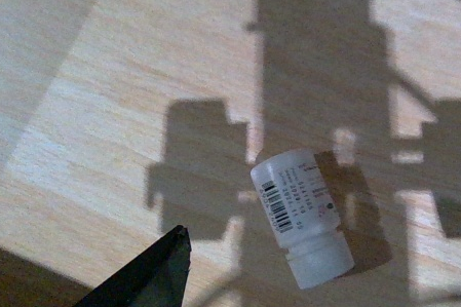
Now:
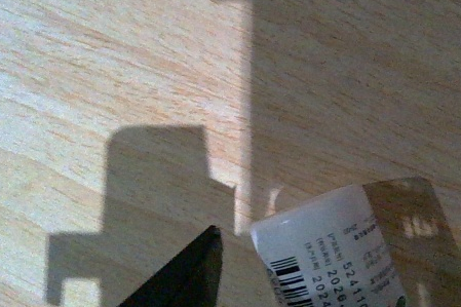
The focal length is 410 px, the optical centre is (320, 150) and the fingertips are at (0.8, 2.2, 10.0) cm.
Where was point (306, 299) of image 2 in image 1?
[280, 201]
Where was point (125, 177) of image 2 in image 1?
[176, 153]
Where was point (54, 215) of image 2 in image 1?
[134, 176]
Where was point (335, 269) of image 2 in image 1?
[294, 185]
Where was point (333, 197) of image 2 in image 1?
[293, 151]
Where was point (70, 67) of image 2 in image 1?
[143, 91]
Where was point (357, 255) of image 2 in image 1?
[305, 178]
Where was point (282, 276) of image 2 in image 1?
[267, 191]
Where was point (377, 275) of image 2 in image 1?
[316, 189]
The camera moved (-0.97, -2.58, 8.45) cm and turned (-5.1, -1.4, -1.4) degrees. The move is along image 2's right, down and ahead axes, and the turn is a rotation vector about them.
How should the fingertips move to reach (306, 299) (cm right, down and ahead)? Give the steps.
Same point in image 1: (280, 201)
Lens distortion: small
Without the rotation = (280, 201) rotated by (5.1, 1.4, 1.4) degrees = (290, 163)
Parallax in y = 163 − 299 = -136 px
Pixels from centre = 163 − 150 = 13 px
Depth = (focal length × move down − pixels from centre × move ahead) / parallax = (410 × (-2.58) − 13 × 8.45) / (-136) = (-1057.8 − 109.85) / (-136) = -1167.65 / (-136) = 8.6 cm
Right of the camera = (x − centre x) × depth / focal length = (306 − 320) × 8.6 / 410 = -0.3 cm
Down from the camera = (y − centre y) × depth / focal length = (299 − 150) × 8.6 / 410 = 3.1 cm
From the fingertips = (right, down, depth) − fingertips = (-0.3, 3.1, 8.6) − (0.8, 2.2, 10.0) = (-1.1, 0.9, -1.4) cm
Between the fingers? yes
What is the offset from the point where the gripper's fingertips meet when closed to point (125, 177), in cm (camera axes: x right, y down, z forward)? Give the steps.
Same point in image 1: (176, 153)
Lens distortion: small
Without the rotation = (176, 153) rotated by (5.1, 1.4, 1.4) degrees = (187, 113)
Parallax in y = 113 − 177 = -64 px
Pixels from centre = 113 − 150 = -37 px
Depth = (focal length × move down − pixels from centre × move ahead) / parallax = (410 × (-2.58) − (-37) × 8.45) / (-64) = (-1057.8 − (-312.65)) / (-64) = -745.15 / (-64) = 11.6 cm
Right of the camera = (x − centre x) × depth / focal length = (125 − 320) × 11.6 / 410 = -5.5 cm
Down from the camera = (y − centre y) × depth / focal length = (177 − 150) × 11.6 / 410 = 0.8 cm
From the fingertips = (right, down, depth) − fingertips = (-5.5, 0.8, 11.6) − (0.8, 2.2, 10.0) = (-6.3, -1.4, 1.6) cm
Between the fingers? no
